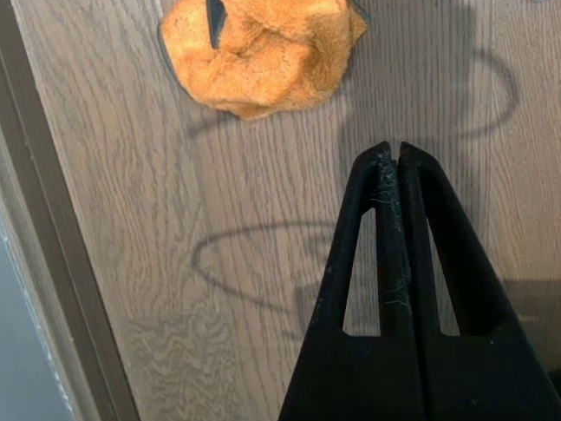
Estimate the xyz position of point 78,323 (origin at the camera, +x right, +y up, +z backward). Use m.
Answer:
(-0.176, -0.099, -0.527)

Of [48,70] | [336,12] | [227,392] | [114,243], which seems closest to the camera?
[336,12]

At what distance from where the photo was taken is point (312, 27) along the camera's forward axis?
14.85 inches

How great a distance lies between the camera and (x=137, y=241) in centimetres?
53.7

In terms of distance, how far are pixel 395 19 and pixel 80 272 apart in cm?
35.1

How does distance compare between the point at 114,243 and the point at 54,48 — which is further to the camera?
the point at 114,243

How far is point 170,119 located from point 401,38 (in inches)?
7.89

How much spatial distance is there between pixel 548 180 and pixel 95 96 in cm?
38.8

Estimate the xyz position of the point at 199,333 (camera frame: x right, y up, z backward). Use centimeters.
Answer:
(-7.8, -12.2, -57.8)

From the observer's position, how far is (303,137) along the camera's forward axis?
47.9cm

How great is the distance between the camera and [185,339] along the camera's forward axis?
582 millimetres

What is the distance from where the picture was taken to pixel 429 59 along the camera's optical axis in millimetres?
439

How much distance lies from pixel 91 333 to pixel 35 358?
0.206 feet

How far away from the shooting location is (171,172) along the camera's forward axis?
19.87 inches

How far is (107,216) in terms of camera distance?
1.735 ft

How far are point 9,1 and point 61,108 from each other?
8.8 cm

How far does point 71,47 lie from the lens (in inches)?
18.32

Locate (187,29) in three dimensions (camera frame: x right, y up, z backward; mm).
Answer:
(-70, 138, -440)

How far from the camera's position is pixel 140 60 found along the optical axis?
1.525 ft

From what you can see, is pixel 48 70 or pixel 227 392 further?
pixel 227 392

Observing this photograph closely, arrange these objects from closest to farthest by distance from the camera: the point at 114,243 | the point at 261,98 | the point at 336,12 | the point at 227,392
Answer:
the point at 336,12 < the point at 261,98 < the point at 114,243 < the point at 227,392

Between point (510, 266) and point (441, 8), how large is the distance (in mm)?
244
